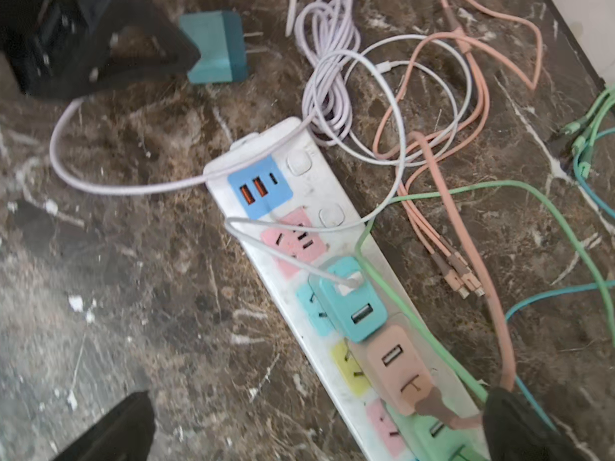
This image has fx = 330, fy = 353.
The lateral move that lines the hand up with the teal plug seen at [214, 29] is 7.2 centimeters to the left.
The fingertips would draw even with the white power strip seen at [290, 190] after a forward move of 15.1 centimeters.
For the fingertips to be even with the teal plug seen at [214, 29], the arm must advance 21.1 centimeters.
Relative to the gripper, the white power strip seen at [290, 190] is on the left.
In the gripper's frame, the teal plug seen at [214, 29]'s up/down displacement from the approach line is 9.3 centimeters up.
